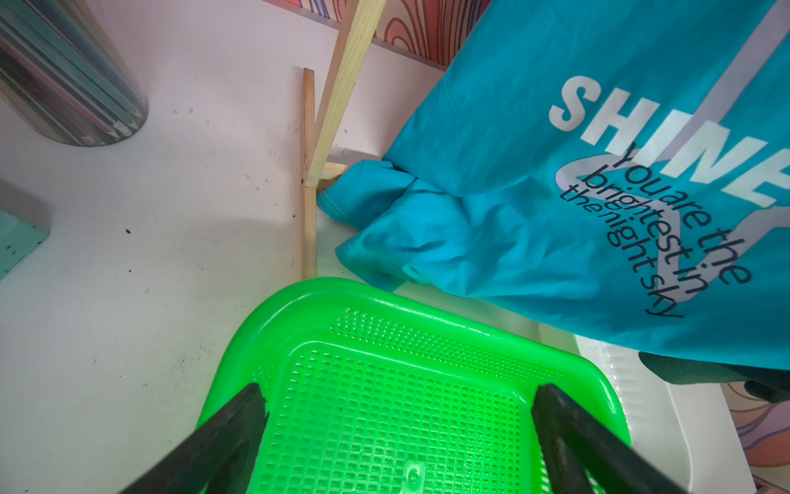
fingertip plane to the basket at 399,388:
0.13 metres
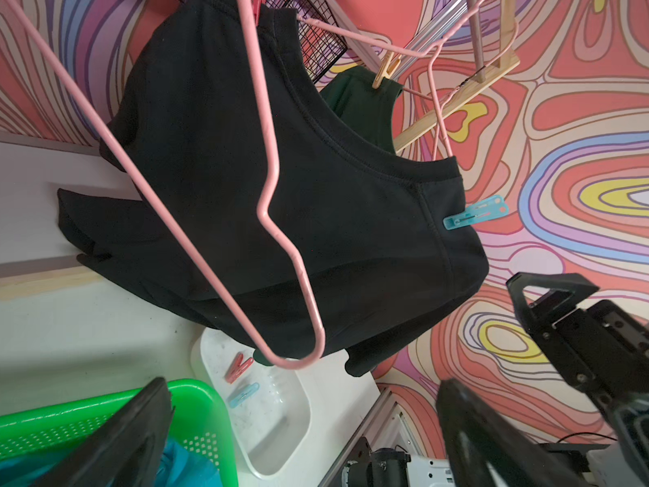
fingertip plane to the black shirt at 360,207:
0.21 metres
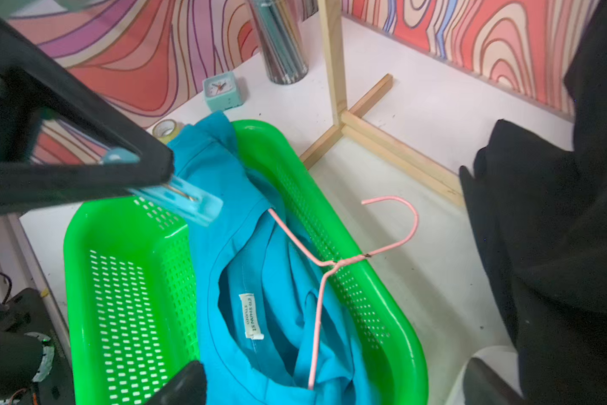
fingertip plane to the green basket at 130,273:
0.22 metres
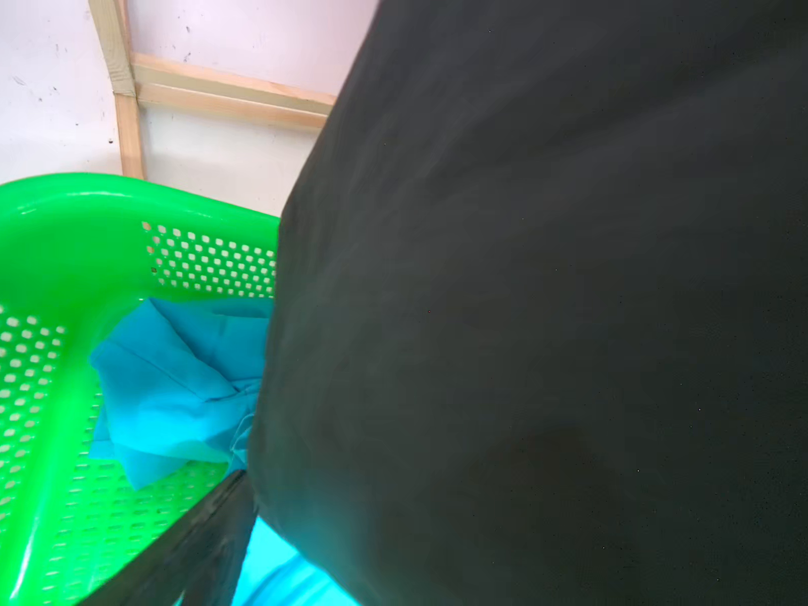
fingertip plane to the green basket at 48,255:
0.10 metres
